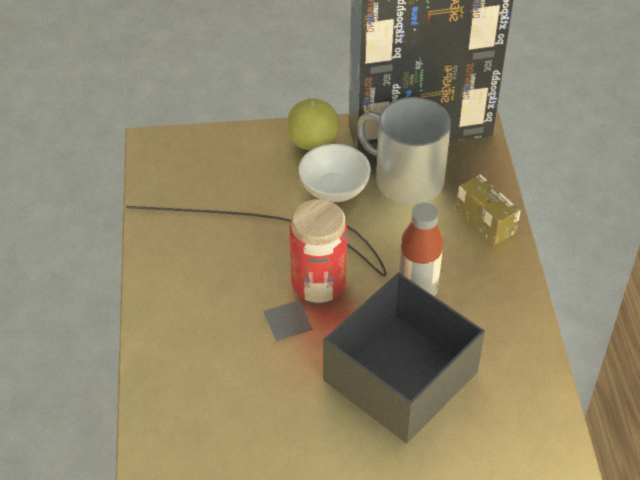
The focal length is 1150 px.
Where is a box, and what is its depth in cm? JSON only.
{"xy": [487, 209], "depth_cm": 144.9}
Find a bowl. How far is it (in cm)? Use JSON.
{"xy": [334, 172], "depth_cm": 154.9}
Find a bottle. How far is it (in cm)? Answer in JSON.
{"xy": [422, 248], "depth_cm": 131.3}
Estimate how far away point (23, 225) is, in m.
2.727
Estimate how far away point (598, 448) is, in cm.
226.4
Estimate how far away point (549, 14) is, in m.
3.242
